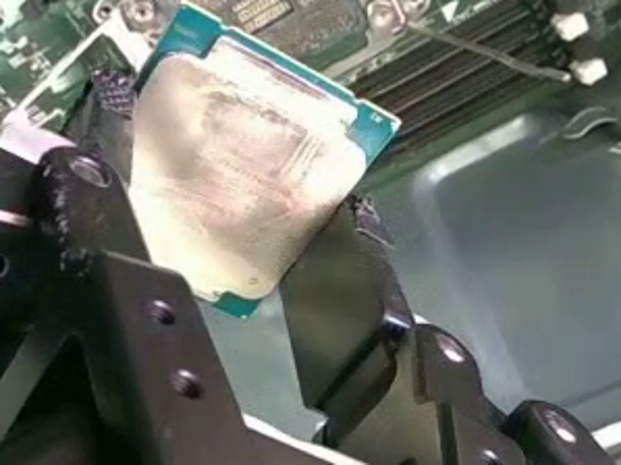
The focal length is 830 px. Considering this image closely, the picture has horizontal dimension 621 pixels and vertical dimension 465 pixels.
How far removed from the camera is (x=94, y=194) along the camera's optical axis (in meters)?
0.106

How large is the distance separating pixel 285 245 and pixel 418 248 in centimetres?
15.8

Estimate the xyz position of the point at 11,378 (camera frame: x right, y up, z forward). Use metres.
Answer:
(-0.036, -0.018, 0.095)

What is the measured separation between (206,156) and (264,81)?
1.7 centimetres

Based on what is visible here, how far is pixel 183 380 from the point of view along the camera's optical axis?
0.079 m

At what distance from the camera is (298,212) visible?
0.153 metres

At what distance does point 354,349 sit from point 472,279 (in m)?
0.161

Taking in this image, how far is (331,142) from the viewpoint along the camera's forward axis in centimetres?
14.6

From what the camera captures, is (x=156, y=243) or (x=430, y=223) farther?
(x=430, y=223)

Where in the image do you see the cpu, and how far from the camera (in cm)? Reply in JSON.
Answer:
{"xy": [250, 160], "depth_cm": 14.5}

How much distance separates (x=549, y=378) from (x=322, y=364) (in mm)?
126

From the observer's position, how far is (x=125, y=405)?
7.2 centimetres

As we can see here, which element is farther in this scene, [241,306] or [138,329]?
[241,306]

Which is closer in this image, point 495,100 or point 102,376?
point 102,376

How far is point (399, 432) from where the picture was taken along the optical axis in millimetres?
108

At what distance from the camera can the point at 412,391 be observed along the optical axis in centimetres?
11.3

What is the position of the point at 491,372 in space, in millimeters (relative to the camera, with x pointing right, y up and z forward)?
(52, -41, 254)

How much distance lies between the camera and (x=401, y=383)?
0.117m
